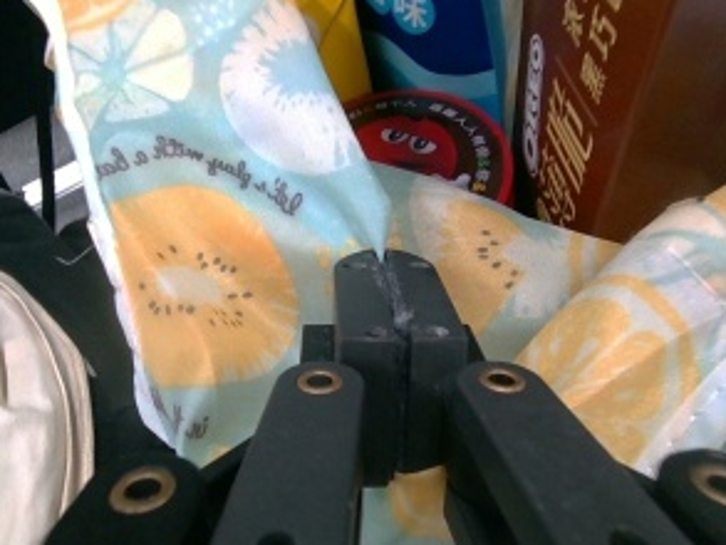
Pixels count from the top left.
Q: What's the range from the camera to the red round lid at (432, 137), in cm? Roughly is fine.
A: roughly 15 centimetres
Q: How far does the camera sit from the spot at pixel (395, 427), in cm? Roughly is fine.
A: roughly 8 centimetres
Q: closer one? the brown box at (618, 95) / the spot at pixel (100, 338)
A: the brown box at (618, 95)
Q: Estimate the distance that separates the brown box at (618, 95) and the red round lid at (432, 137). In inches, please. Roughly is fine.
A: roughly 2 inches
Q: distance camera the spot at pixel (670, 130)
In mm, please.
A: roughly 110 millimetres
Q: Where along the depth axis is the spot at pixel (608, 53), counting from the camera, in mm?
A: roughly 109 millimetres
